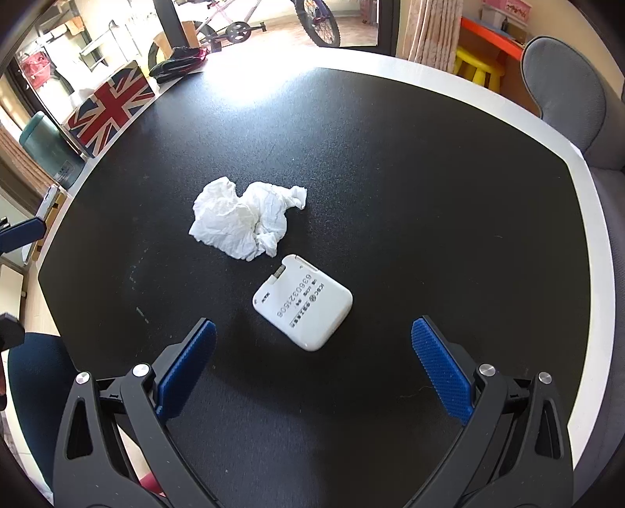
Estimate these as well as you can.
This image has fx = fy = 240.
Would the robot find the flat white square plastic case located at (302, 301) too wide for its fingers, which open to 3 cm?
1) No
2) Yes
-> 2
From the crumpled white tissue, which vertical direction in the image leads to the flat white square plastic case located at (302, 301)? Select up or down.
1) up
2) down
-> 2
